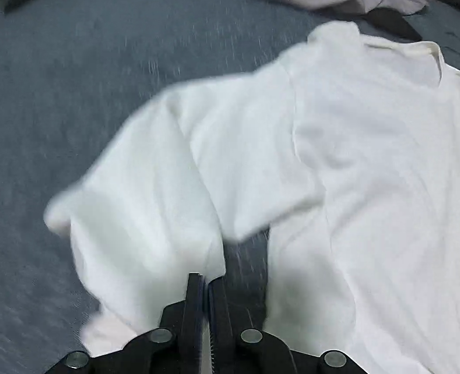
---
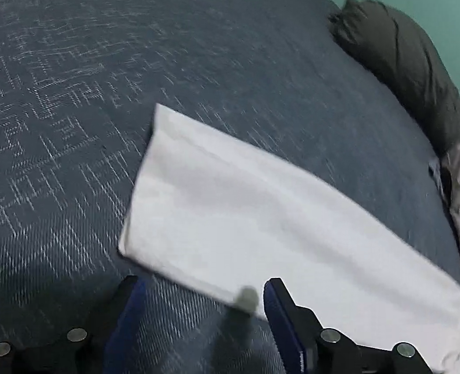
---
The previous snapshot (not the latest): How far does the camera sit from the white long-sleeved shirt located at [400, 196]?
The camera is separated from the white long-sleeved shirt located at [400, 196] by 18.6 cm.
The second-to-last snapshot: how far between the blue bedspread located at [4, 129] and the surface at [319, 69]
The distance separating the blue bedspread located at [4, 129] and the surface at [319, 69] is roughly 34.6 cm.
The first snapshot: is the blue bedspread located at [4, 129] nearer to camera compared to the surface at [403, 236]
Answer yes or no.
no
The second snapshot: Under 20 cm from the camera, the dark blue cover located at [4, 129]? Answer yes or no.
yes
